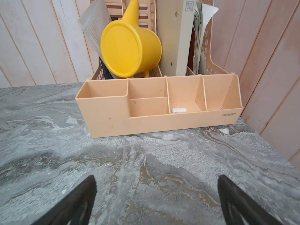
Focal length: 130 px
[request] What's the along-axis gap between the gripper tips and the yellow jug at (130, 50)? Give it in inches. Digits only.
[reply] 8.0
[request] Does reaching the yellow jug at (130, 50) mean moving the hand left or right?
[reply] left
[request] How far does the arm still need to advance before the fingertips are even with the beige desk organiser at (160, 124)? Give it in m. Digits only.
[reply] 0.166
